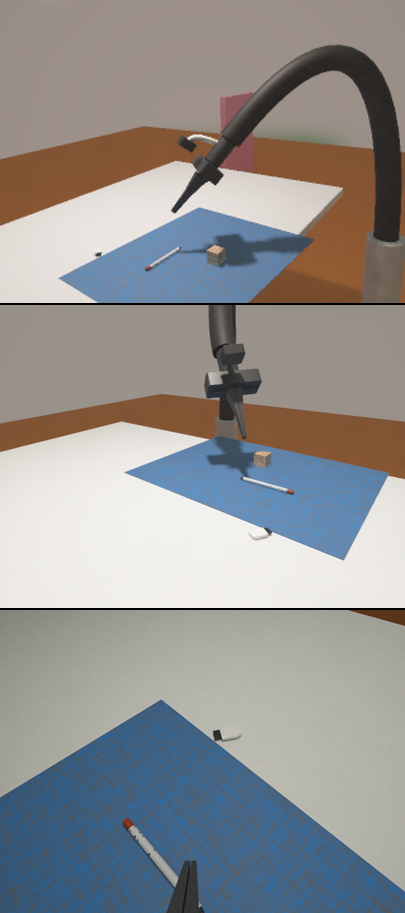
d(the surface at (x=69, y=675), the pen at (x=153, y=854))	14.5 in.
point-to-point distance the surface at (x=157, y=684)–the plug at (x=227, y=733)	6.3 in.
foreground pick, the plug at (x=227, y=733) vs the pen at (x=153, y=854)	The pen.
